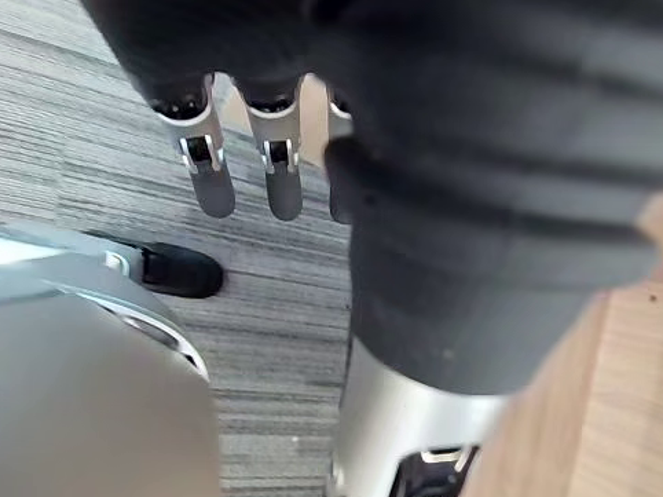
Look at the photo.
distance camera pixel (51, 121)
about 0.533 m

Depth reading at pixel (315, 459)?
about 0.669 m

Quick one: depth of pixel (592, 101)?
about 0.049 m

